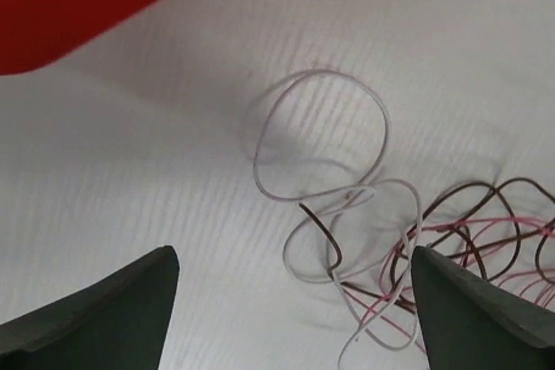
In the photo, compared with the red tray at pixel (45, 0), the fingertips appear lower.
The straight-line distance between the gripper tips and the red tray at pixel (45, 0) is 9.4 cm.
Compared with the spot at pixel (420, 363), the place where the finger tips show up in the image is higher.
